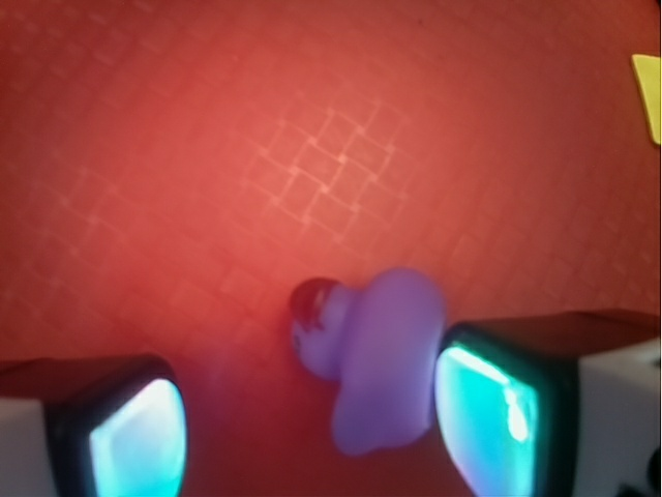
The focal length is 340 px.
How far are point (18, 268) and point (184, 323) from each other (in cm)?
4.4

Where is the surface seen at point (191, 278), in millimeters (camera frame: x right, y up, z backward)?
(-29, -6, -82)

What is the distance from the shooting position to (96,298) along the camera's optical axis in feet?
0.261

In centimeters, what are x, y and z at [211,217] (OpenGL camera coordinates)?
(-2.5, 0.9, -8.3)

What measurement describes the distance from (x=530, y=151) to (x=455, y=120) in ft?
0.074

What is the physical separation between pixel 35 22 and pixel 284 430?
4.98 inches

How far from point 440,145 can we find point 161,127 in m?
0.071

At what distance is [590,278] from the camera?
0.293 feet

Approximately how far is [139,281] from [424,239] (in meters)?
0.071

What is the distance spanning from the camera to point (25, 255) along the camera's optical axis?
79 mm

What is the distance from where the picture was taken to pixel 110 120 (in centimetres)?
8.2

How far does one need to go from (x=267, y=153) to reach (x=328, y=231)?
0.025 metres

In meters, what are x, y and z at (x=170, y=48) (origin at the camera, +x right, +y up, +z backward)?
(-0.037, 0.053, -0.084)

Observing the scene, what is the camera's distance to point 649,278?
0.091 metres

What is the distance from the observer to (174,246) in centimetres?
8.2

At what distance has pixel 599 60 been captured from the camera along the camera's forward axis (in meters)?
0.094

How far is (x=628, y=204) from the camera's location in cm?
9.1

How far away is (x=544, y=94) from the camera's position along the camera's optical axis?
0.091 meters
